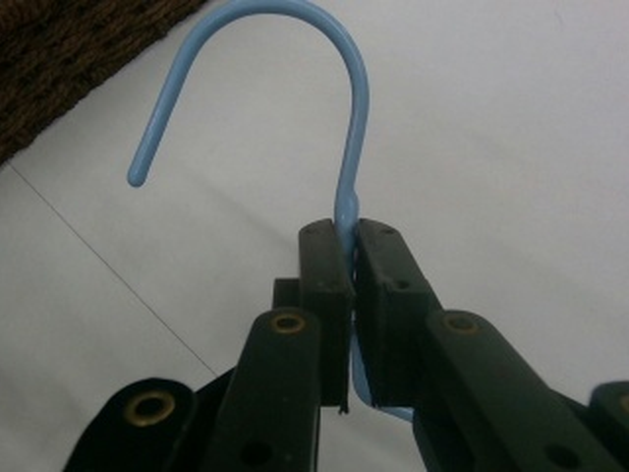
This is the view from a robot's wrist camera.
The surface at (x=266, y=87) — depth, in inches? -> 9.0 inches.
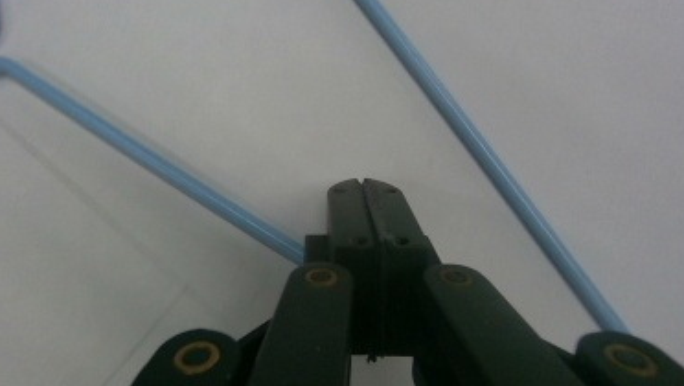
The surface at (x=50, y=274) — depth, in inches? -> 4.3 inches.
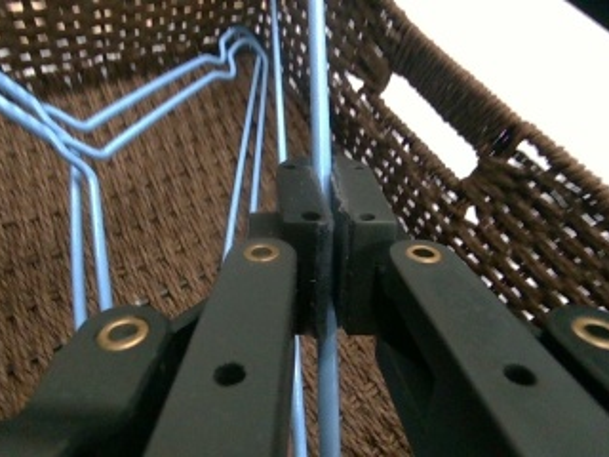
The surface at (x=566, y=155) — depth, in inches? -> 7.7 inches.
